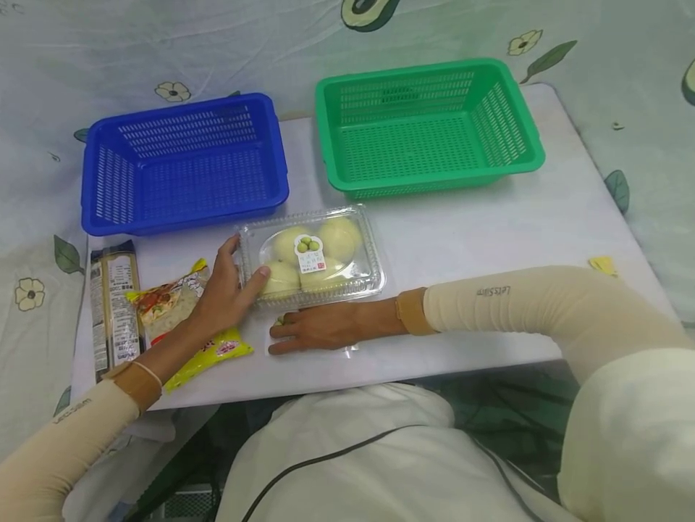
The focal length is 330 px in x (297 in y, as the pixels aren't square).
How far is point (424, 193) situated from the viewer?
2.109 feet

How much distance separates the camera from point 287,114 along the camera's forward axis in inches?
27.18

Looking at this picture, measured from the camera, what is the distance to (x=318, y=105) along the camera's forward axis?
58.8cm

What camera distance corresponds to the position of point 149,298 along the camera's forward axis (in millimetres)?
521

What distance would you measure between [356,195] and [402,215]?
0.314ft

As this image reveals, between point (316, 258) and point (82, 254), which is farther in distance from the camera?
point (82, 254)

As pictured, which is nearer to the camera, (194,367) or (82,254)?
(194,367)

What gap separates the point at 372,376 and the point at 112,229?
1.708 ft

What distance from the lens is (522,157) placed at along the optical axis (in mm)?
590

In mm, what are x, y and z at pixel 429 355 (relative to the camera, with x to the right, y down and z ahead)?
(130, 169, 555)

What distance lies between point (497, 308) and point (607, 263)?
1.264ft

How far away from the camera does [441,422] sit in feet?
1.86

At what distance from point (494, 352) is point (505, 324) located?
0.24m

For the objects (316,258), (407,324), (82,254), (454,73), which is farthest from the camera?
(454,73)

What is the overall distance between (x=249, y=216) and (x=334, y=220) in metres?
0.18

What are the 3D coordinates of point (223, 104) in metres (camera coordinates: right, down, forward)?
(-0.236, -0.331, 0.606)

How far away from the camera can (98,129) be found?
1.833ft

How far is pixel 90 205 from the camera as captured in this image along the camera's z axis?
50.6 cm

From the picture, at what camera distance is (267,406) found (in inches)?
24.05

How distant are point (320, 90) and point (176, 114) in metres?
0.28

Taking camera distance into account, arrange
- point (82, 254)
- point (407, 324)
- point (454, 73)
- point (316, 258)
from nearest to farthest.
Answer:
1. point (407, 324)
2. point (316, 258)
3. point (82, 254)
4. point (454, 73)

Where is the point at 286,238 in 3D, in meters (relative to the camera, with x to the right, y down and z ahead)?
(-0.102, -0.042, 0.543)
